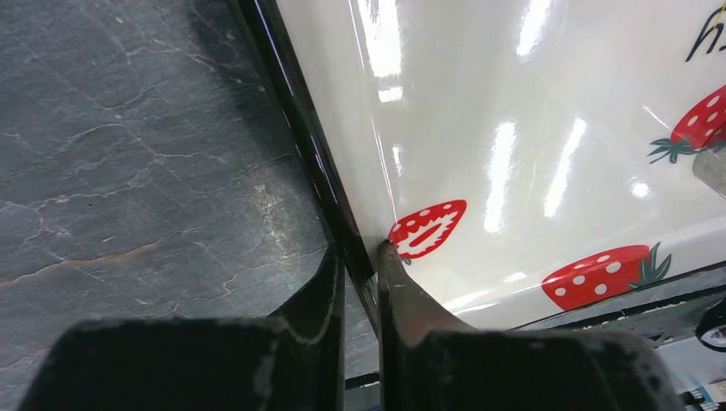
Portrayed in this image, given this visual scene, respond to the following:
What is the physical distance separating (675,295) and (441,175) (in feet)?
0.97

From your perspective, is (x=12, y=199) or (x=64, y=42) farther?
(x=12, y=199)

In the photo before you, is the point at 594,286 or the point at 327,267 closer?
the point at 327,267

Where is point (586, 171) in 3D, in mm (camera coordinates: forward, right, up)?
(156, 92, 15)

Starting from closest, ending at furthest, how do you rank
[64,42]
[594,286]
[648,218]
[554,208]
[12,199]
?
[64,42] < [12,199] < [554,208] < [648,218] < [594,286]

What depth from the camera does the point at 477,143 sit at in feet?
0.41

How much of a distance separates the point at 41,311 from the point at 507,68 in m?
0.19

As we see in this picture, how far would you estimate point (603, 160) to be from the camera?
0.15 metres

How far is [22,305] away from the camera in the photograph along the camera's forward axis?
0.14 m

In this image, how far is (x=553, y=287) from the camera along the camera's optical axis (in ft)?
0.73

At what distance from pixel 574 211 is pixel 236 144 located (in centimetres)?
15.6

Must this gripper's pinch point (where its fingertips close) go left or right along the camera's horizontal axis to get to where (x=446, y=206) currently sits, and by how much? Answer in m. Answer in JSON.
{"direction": "right", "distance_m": 0.033}

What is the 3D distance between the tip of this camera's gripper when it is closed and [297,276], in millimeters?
34

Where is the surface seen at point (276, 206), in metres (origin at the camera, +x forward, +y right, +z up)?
(0.128, -0.032, 0.000)

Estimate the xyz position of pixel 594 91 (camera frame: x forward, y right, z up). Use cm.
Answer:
(12.2, 7.5, 3.9)

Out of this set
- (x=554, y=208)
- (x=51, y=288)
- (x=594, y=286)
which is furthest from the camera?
(x=594, y=286)

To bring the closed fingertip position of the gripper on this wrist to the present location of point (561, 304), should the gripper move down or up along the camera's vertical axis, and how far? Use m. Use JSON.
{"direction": "down", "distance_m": 0.043}

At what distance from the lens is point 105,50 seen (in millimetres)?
82

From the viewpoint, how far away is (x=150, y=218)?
4.70 inches

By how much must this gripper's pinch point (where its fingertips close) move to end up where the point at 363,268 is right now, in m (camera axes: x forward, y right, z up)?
(0.001, 0.000, -0.006)

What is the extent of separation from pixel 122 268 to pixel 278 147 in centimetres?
7.7

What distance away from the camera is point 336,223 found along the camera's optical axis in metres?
0.13

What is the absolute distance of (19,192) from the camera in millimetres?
102

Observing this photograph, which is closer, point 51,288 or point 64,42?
point 64,42

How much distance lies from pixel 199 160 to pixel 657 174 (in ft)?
0.62

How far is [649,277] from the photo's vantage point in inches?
9.02

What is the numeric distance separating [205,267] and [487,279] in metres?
0.15
